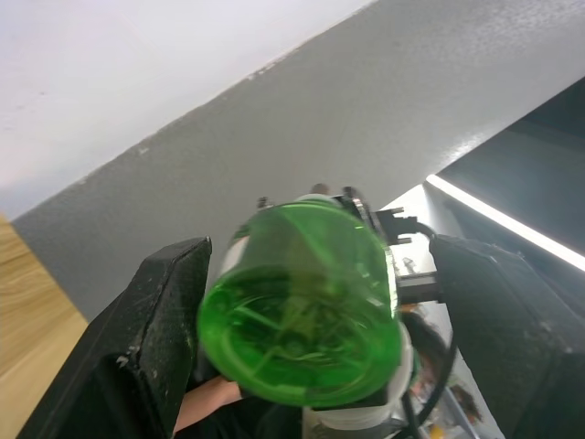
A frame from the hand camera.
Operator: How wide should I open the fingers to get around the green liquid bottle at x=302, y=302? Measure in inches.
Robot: 1.6
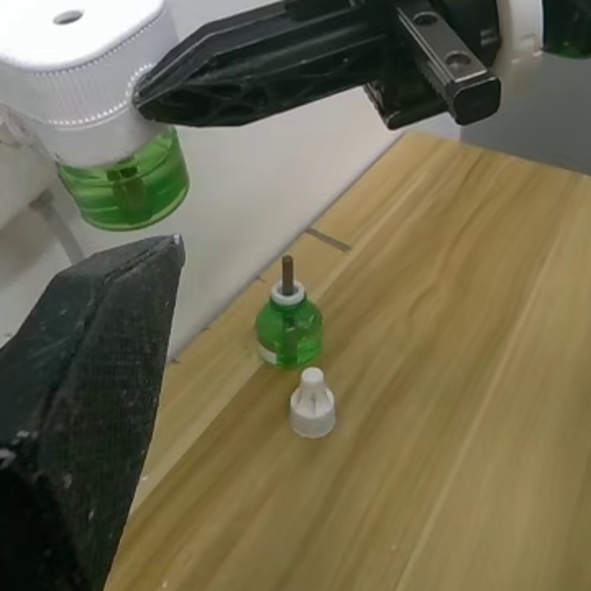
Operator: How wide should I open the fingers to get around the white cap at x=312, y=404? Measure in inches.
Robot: 1.1
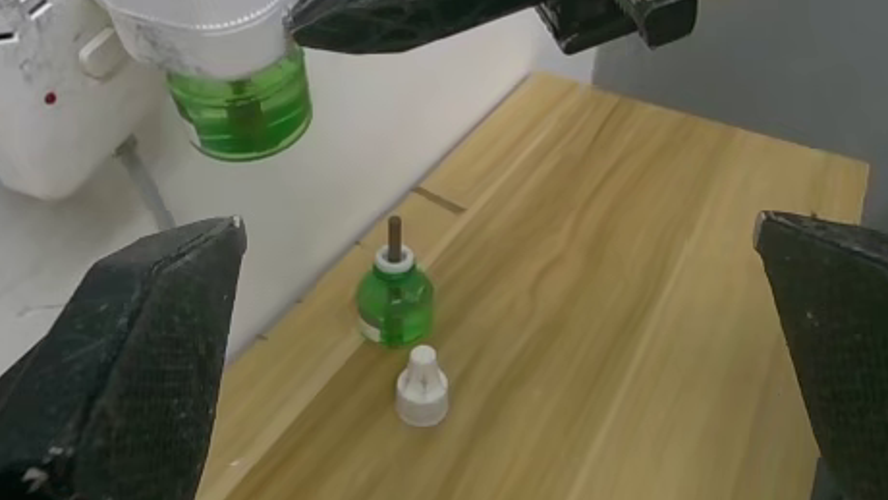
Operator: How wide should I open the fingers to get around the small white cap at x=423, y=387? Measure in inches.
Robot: 1.0
